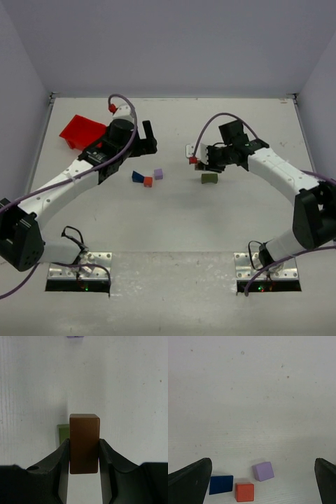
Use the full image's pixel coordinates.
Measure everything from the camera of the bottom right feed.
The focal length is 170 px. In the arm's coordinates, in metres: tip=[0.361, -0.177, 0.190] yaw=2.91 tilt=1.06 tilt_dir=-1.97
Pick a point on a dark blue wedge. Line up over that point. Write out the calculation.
Dark blue wedge: at (221, 484)
Going straight down, the gripper lands at: (236, 473)
Error right in the image ≈ -0.028 m
Error up in the image ≈ -0.020 m
Image right, in the arm's axes = (cos(yaw), sin(yaw)) = (cos(2.91), sin(2.91)) = (-0.973, 0.230)
Image up, in the arm's axes = (-sin(yaw), cos(yaw)) = (-0.230, -0.973)
Move = error right * image right + error up * image up = -0.028 * (-0.973, 0.230) + (-0.020) * (-0.230, -0.973) = (0.032, 0.013) m
Target = tip + move = (0.361, -0.177) + (0.032, 0.013) = (0.393, -0.164) m
Length of the move = sqrt(0.032^2 + 0.013^2) = 0.035 m
Already lined up (within 0.02 m)? 0.035 >= 0.02, so no
